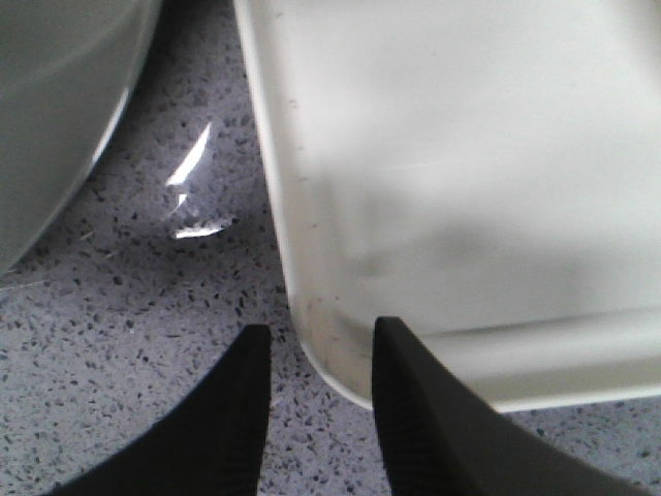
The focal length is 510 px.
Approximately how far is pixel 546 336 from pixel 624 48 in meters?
0.074

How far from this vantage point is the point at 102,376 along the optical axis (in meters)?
0.151

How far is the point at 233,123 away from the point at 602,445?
0.135 metres

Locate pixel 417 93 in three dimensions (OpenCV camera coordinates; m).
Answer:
(0.025, -0.033, 0.126)

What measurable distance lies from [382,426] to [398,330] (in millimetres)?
20

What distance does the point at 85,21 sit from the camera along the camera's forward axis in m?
0.121

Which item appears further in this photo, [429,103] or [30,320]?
[30,320]

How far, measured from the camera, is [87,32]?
122 mm

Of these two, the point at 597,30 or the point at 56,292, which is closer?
the point at 597,30

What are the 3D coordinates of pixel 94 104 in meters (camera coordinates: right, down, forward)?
(-0.055, -0.030, 0.127)

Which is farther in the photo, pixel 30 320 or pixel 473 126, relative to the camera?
pixel 30 320

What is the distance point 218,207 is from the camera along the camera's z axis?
0.137 m

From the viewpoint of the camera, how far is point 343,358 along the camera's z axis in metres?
0.138

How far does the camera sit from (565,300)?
0.135m

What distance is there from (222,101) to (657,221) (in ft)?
0.373

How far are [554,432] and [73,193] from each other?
14.7 centimetres

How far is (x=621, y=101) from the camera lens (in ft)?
0.405

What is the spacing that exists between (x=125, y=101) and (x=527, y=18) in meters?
0.100

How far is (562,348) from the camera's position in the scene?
0.137 metres

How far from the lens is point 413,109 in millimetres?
127

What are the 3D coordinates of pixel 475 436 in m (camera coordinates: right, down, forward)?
(0.022, 0.029, 0.072)
